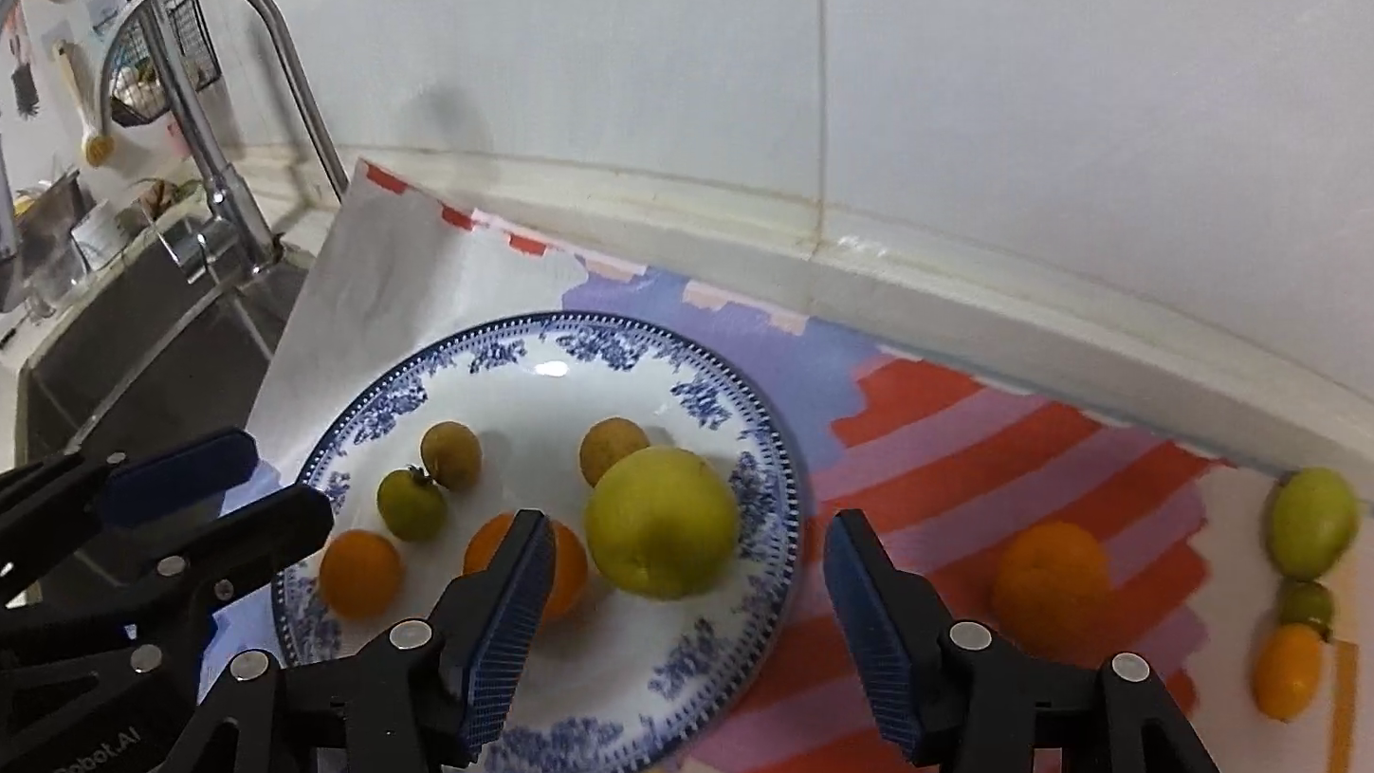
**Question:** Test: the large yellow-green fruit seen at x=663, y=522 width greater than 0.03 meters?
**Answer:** Yes

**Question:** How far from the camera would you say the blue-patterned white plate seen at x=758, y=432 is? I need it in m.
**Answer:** 0.224 meters

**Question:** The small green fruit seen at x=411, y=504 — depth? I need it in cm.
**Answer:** 20.3 centimeters

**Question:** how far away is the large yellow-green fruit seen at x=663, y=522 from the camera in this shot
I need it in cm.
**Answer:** 16.8 centimeters

